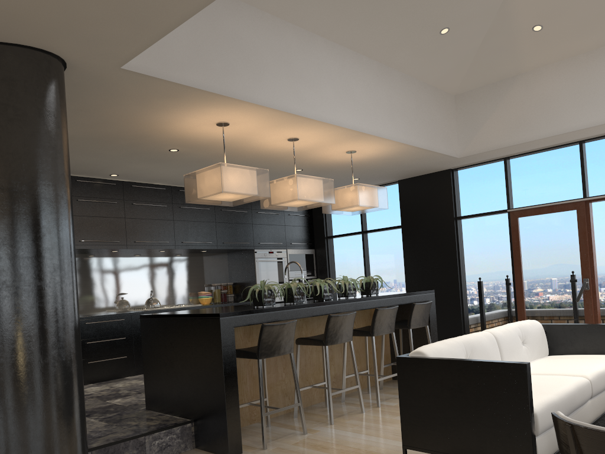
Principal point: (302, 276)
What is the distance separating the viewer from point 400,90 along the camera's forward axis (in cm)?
585

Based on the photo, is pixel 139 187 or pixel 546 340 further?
pixel 139 187

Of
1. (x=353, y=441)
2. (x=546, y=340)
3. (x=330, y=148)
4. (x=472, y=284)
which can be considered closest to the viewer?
(x=353, y=441)

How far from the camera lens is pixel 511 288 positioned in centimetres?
698

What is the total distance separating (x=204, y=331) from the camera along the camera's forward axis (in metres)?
3.99

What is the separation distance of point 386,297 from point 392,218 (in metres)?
3.11

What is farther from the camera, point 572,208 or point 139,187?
point 139,187

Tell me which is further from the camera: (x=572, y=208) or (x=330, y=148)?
(x=572, y=208)

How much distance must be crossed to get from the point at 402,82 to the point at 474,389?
4.10 meters

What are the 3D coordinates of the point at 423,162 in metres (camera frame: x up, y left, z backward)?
(1.51, -1.61, -6.91)

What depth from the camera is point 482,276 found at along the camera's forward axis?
7.25 metres

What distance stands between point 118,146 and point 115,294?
2704 millimetres

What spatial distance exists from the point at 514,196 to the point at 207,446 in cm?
514

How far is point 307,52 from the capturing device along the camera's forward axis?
15.6ft

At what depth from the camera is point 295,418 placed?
4844 mm

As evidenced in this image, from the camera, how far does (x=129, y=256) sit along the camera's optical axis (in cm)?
745

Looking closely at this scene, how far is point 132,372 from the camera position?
21.8ft

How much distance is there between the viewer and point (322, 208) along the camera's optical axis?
19.8 feet

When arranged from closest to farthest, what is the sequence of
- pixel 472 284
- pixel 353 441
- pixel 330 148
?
pixel 353 441 < pixel 330 148 < pixel 472 284

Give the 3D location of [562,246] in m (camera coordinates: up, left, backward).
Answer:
(0.37, -3.21, -6.45)

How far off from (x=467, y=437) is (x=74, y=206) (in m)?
5.22

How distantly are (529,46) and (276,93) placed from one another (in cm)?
316

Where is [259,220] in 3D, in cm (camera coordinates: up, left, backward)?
(90, 69, -836)
